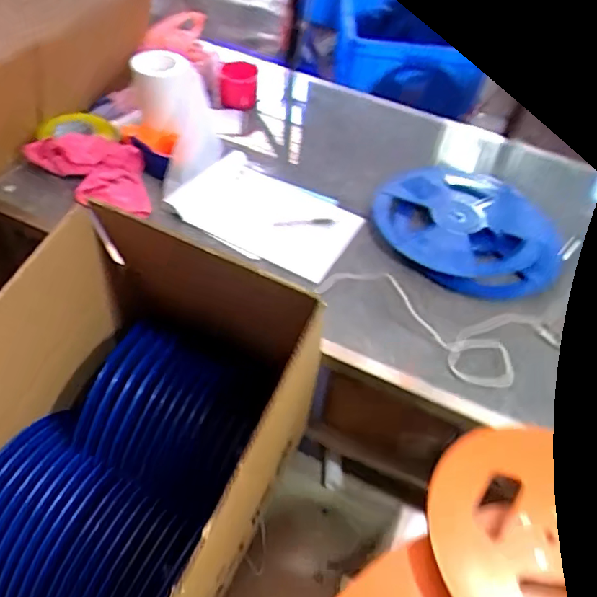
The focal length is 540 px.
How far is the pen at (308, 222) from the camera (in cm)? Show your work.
Edges: (274, 223), (336, 221)
Physical size across the view ≈ 12.4 cm
Apparent size = sqrt((336 - 274)^2 + (223 - 221)^2) = 62 px
Distance = focal length * physical size / apparent size = 540 * 12.4 / 62 = 108.0 cm
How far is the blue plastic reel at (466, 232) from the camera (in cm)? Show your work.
Edges: (380, 188), (557, 276)
Physical size across the view ≈ 38.5 cm
Apparent size = sqrt((557 - 380)^2 + (276 - 188)^2) = 198 px
Distance = focal length * physical size / apparent size = 540 * 38.5 / 198 = 105.0 cm
